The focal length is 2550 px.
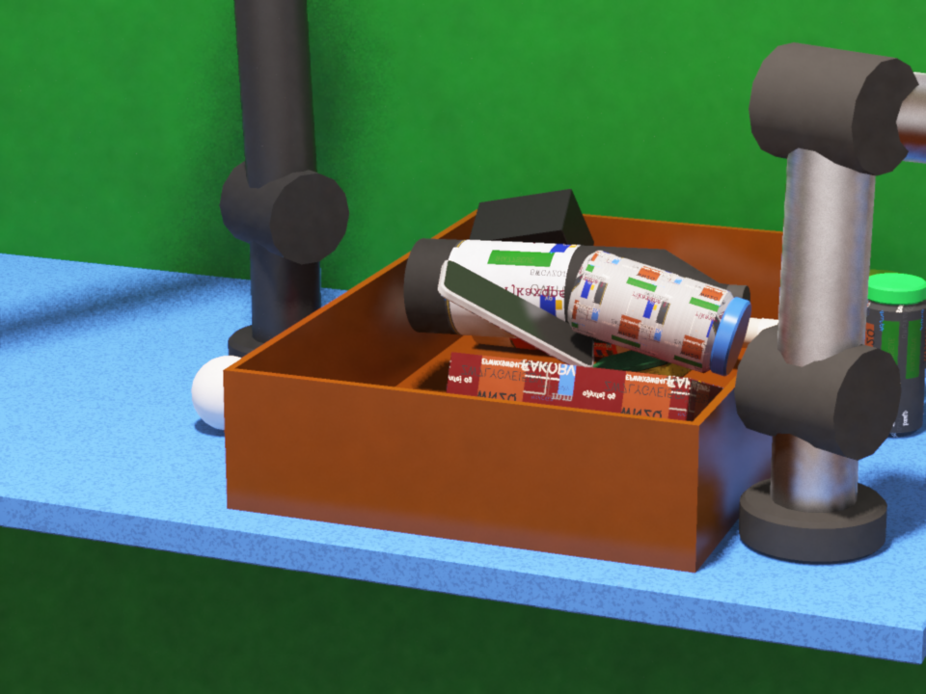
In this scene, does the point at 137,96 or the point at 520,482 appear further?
the point at 137,96

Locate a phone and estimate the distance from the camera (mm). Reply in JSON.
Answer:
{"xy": [514, 315], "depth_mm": 2199}

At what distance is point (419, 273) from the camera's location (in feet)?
7.644

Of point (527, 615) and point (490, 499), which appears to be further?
point (527, 615)

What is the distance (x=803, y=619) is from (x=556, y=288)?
49.5 cm

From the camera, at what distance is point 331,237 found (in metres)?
2.400

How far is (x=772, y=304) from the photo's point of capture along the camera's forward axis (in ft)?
8.232

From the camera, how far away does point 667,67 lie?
253.7cm

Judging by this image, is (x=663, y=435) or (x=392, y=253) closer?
(x=663, y=435)

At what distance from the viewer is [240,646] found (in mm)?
2917

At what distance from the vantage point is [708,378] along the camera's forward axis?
242.6 cm

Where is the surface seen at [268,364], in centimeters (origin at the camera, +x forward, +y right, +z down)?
(213.0, -16.2, 1.5)

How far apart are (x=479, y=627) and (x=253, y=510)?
0.748m

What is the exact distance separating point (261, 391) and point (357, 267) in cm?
68.4

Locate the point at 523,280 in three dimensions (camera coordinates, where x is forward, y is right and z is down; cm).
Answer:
(229.3, 5.4, -5.9)

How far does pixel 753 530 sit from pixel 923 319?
34.6 centimetres

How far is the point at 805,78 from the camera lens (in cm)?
190.5

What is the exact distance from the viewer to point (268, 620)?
289.3cm
